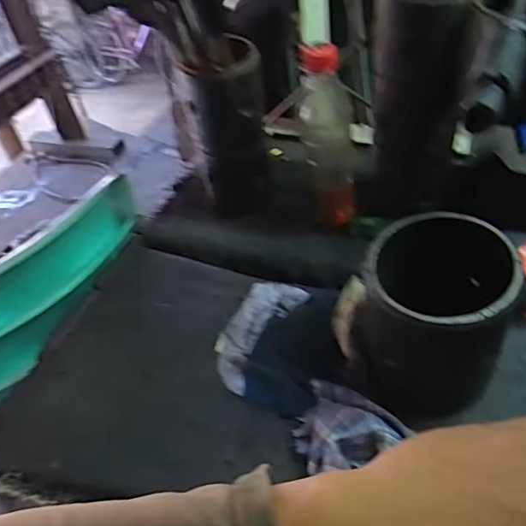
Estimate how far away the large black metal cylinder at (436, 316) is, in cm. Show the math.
Opposite edges: (436, 212), (436, 419)
Real span ≈ 16.8 cm
Span in pixels = 419 - 212 = 207 px
Focal length ≈ 500 px
Depth = focal length · real span / span in pixels = 500 · 16.8 / 207 = 40.6 cm
